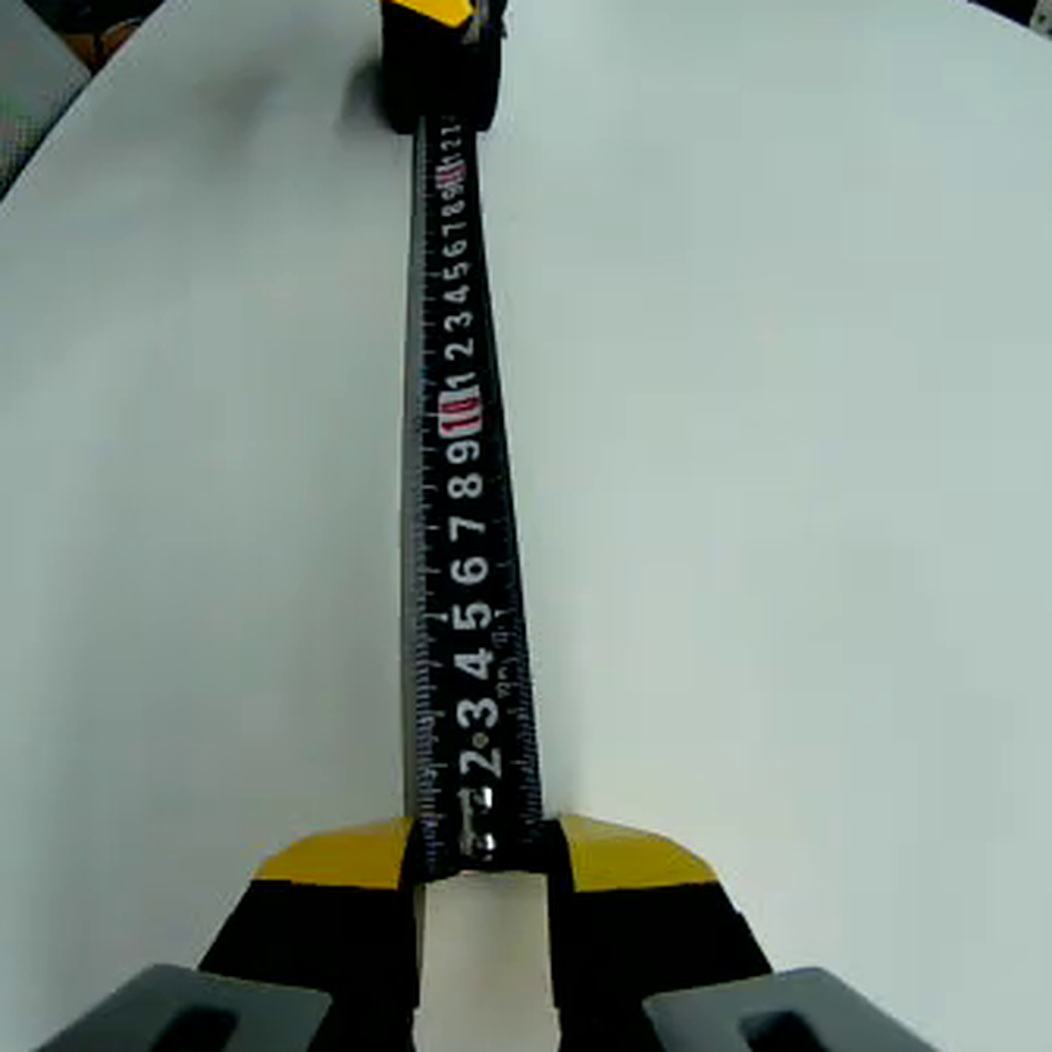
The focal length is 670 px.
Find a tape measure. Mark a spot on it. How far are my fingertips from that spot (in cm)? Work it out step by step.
Where the fingertips would meet: at (488, 812), depth ~ 12.5 cm
Tape measure: at (474, 774), depth ~ 11.7 cm
Ahead = object depth - fingertip depth = 11.7 - 12.5 = -0.8 cm
Right of the fingertips ~ -0.3 cm
Down from the fingertips ~ -1.2 cm
Total distance = sqrt(ahead**2 + right**2 + down**2) = sqrt((-0.8)**2 + (-0.3)**2 + (-1.2)**2) = 1.5 cm
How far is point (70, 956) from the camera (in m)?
0.112
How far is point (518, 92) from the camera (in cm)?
24.2
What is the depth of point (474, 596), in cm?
13.1
